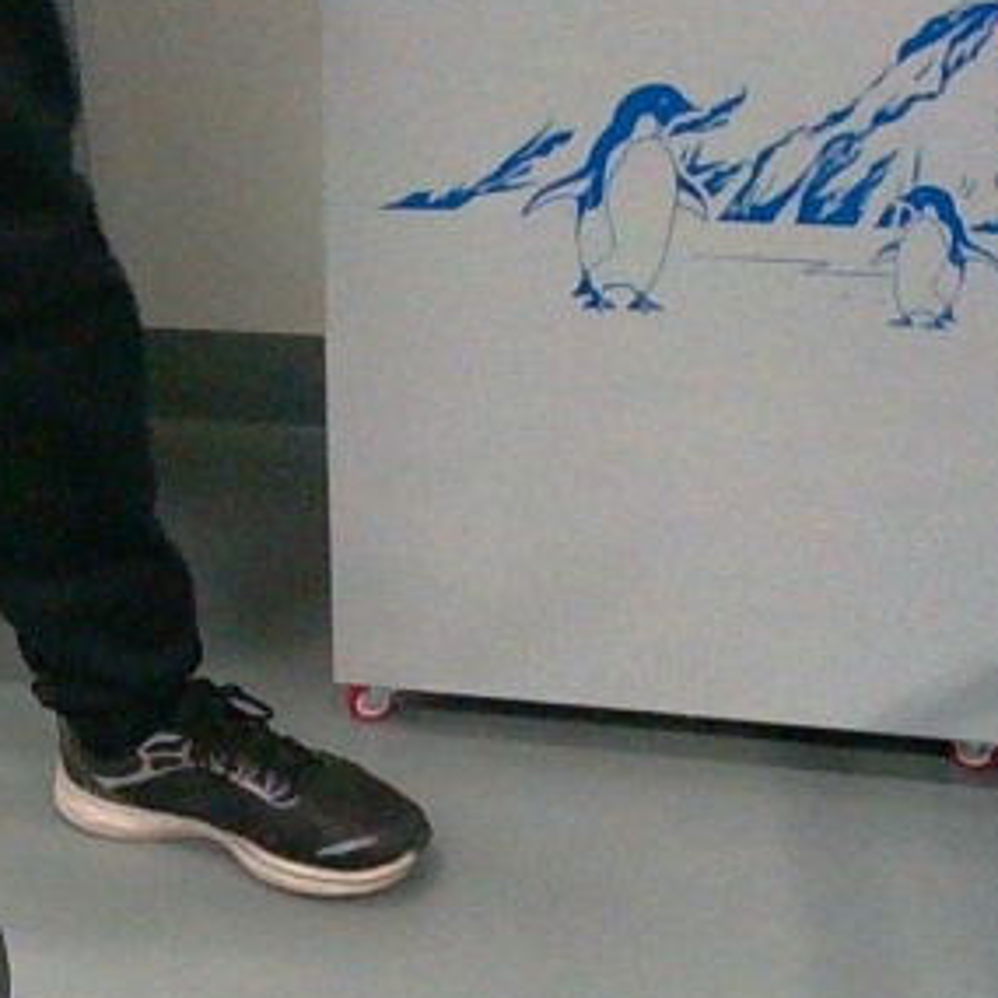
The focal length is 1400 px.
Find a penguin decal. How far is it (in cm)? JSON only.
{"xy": [632, 183], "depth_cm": 80.4}
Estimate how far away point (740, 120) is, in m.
0.78
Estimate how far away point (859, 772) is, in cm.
102.2
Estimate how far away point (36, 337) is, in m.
0.78
